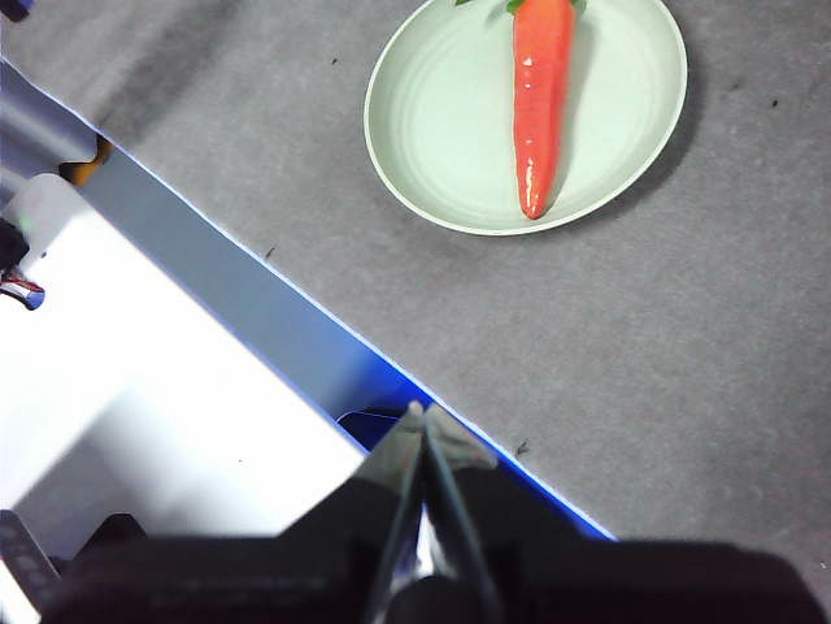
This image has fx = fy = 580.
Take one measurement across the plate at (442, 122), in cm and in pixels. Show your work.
Physical size ~ 19.3 cm
Edge pixels: (362, 118), (678, 118)
Size in pixels = 678 - 362 = 316 px
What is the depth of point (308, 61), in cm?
45.4
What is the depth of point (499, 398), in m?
0.34
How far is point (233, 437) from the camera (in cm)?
39.9
